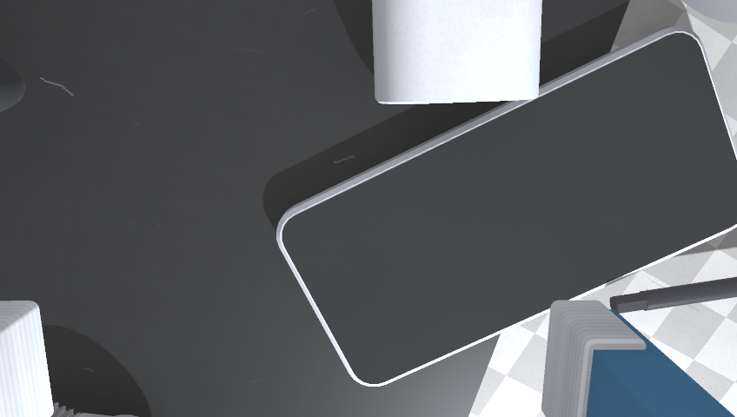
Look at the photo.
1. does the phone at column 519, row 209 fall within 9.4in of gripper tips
Yes.
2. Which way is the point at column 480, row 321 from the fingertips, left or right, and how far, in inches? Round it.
2 to the right
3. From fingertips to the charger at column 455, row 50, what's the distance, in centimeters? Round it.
8
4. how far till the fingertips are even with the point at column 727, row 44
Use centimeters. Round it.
9
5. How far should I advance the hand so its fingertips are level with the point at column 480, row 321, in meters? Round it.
0.08
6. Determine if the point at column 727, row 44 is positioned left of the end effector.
No.
